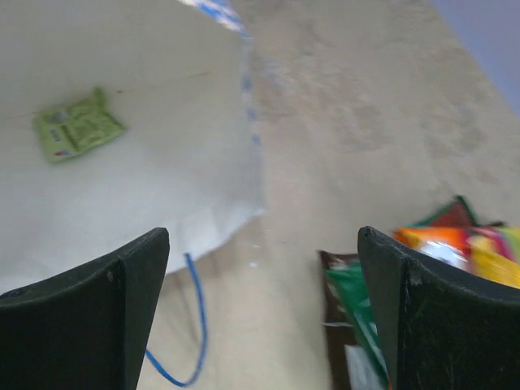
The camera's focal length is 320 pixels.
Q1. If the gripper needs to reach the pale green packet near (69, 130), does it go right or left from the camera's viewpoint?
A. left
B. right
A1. A

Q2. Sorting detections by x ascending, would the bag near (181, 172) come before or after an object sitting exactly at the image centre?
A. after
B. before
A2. B

